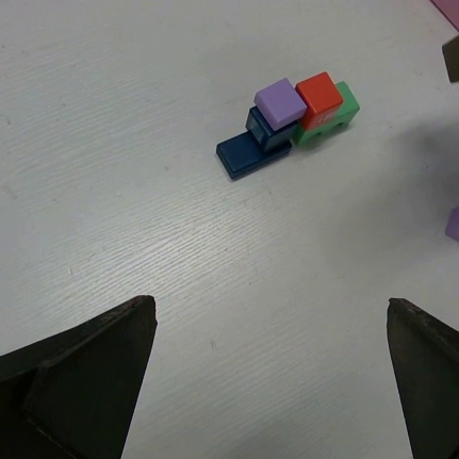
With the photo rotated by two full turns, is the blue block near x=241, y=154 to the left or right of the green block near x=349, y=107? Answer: Left
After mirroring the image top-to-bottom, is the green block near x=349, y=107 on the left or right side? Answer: Right
